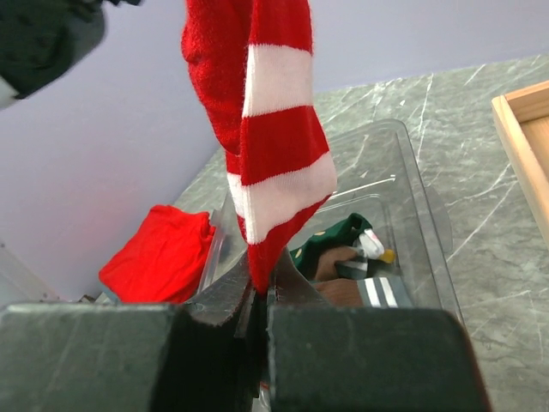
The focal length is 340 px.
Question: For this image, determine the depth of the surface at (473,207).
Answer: 43 cm

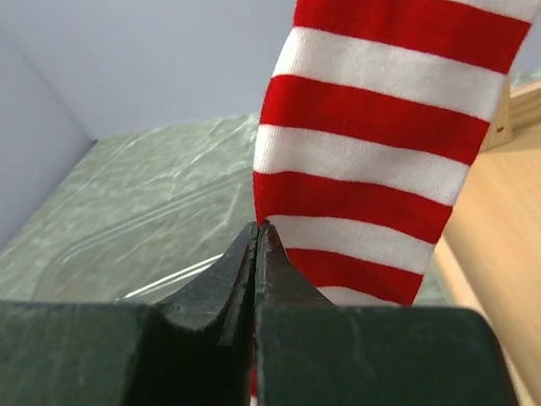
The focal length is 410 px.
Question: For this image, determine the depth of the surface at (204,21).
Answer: 66 cm

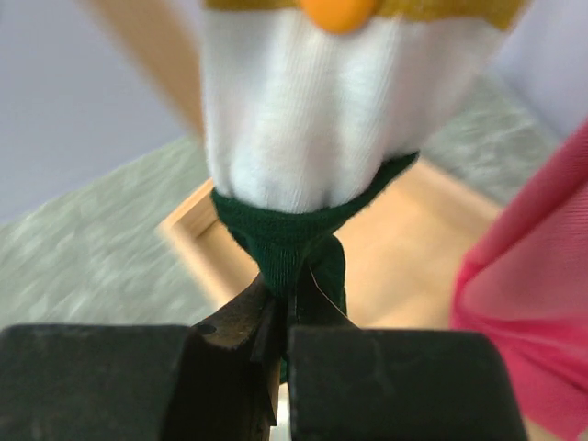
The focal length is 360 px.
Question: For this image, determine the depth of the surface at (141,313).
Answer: 42 cm

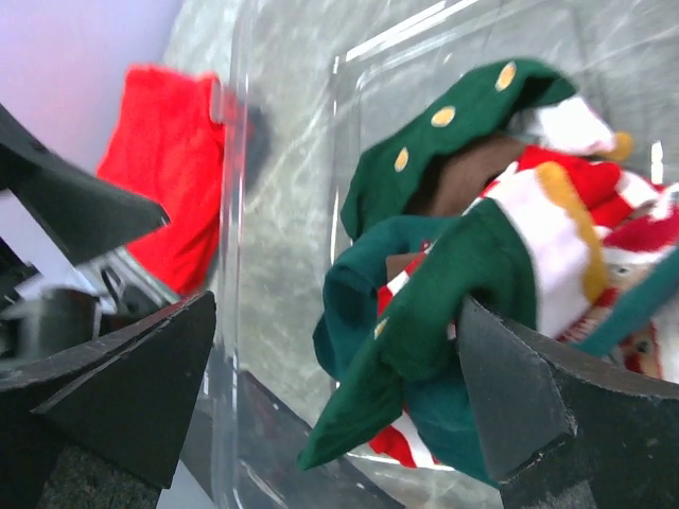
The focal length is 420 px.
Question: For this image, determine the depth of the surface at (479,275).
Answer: 14 cm

